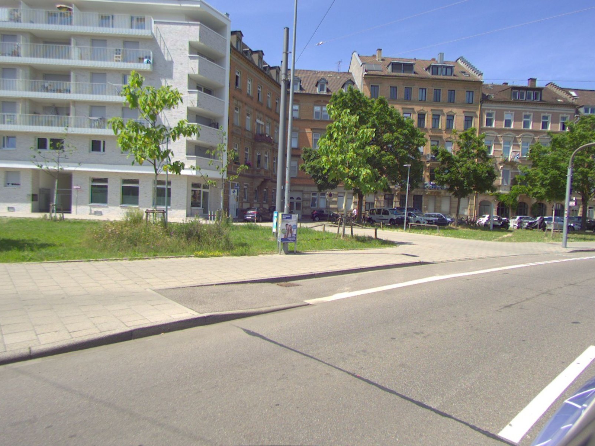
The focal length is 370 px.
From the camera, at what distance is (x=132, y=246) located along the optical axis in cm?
1014

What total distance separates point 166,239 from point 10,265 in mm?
4173

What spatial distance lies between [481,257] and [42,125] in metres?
33.8

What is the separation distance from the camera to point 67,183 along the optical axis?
122 feet

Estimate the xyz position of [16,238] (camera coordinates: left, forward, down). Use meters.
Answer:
(9.02, 11.43, 0.46)

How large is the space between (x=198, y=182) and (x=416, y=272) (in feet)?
90.8

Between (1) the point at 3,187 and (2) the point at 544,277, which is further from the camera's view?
(1) the point at 3,187

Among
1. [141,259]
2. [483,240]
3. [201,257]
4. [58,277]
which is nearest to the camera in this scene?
[58,277]

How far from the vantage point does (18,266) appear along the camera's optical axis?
23.4ft

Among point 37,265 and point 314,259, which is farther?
point 314,259

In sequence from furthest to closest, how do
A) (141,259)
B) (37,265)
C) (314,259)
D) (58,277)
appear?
(314,259), (141,259), (37,265), (58,277)

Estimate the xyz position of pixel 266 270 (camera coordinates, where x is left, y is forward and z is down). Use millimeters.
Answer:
(748, 8851, 1096)

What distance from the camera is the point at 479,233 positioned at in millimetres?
27803

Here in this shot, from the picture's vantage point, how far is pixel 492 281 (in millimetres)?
9082

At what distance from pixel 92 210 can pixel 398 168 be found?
89.4 feet

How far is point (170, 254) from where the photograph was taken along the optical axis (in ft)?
31.8

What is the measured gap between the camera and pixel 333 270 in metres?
9.59

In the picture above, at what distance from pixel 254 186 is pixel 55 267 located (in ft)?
111

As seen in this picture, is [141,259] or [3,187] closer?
[141,259]

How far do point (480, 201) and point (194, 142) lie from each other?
37977 mm

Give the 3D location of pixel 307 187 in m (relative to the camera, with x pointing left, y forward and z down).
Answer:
(-1.26, 47.98, -4.42)

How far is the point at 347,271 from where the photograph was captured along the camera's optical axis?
9842mm

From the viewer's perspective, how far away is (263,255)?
11.0m
